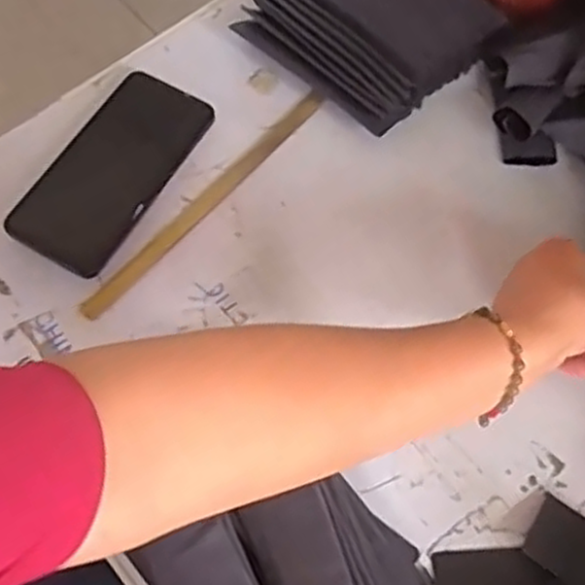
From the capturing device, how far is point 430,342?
1.213 ft

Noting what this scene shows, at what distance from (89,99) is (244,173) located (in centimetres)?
13.6

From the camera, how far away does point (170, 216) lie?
0.559m

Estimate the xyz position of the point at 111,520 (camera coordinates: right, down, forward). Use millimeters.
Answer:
(-68, 85, 291)

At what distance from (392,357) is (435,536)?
0.184 m

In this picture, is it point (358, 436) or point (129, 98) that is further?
point (129, 98)

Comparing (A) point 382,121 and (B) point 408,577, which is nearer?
(B) point 408,577

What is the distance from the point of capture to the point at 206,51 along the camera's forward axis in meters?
0.625

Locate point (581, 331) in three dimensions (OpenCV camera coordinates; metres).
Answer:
(0.158, 0.021, 0.416)

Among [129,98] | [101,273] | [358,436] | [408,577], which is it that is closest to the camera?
[358,436]

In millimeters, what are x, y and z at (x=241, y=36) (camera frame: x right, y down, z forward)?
(-41, -205, 611)

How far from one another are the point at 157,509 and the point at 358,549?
178 millimetres

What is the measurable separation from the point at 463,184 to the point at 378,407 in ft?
0.962

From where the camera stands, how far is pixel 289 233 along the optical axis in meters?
0.564

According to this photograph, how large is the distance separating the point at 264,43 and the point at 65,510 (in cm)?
43.9

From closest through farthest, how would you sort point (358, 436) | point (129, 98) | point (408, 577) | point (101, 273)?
point (358, 436) → point (408, 577) → point (101, 273) → point (129, 98)

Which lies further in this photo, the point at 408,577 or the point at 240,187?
the point at 240,187

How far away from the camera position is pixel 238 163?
22.71 inches

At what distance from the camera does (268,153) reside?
1.906 feet

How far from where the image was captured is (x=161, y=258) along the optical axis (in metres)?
0.547

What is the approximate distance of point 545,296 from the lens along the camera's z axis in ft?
1.389

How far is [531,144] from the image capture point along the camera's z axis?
22.36 inches

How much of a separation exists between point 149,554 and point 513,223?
36.9 centimetres
